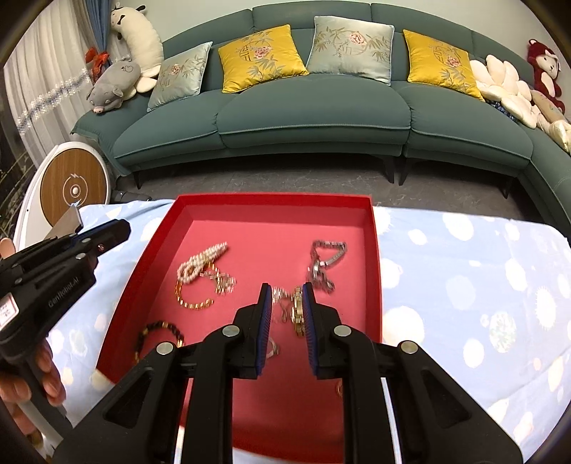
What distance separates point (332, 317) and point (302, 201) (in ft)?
0.548

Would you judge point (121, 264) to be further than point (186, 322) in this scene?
Yes

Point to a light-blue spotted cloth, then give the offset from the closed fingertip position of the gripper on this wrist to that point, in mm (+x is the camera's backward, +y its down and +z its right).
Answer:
[464,285], offset (-49, 23, 196)

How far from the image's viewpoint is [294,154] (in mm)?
1094

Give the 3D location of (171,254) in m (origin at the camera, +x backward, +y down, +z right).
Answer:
(-0.254, 0.029, -0.147)

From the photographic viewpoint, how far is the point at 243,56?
822 mm

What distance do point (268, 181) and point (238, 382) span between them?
0.900 m

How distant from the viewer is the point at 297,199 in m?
0.239

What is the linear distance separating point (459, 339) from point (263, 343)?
0.654ft

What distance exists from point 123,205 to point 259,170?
76.0cm

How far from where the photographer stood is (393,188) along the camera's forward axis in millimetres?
842

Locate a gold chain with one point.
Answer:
[194, 306]

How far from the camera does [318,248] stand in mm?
240

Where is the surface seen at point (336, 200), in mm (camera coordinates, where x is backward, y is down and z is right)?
(-229, -33, 54)

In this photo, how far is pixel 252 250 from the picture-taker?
25.3 cm

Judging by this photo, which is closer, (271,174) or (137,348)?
(137,348)

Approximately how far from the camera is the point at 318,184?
0.919 meters

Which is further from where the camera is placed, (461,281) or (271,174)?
(271,174)

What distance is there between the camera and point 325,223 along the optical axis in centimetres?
25.7
